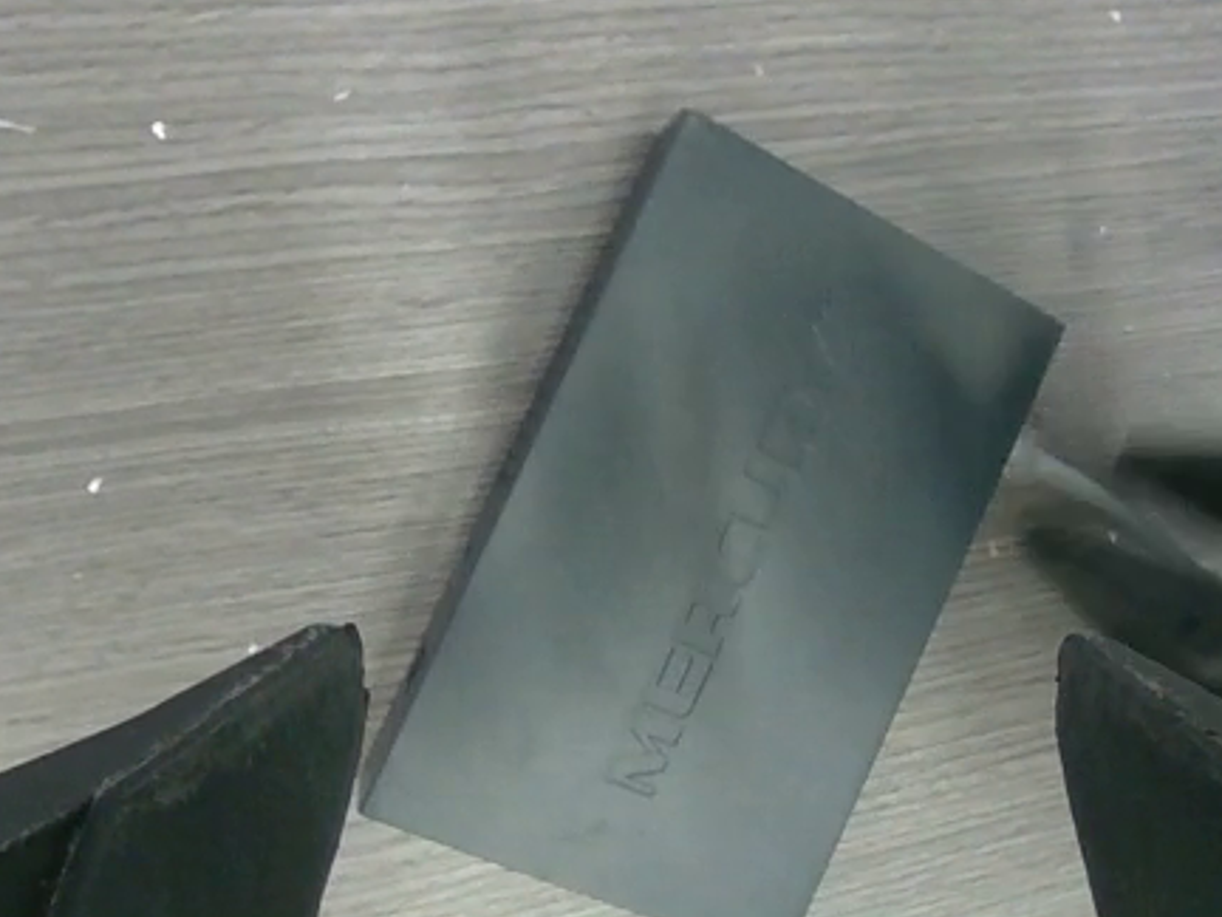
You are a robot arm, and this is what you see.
What's the actual width across the switch (cm)? Just the number.
10.0
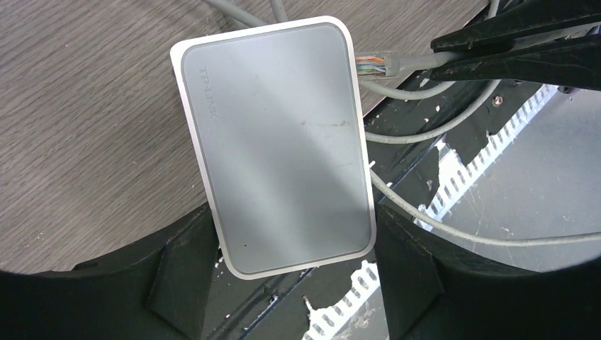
What's the actual width across the TP-Link switch (cm)? Just the number.
6.8
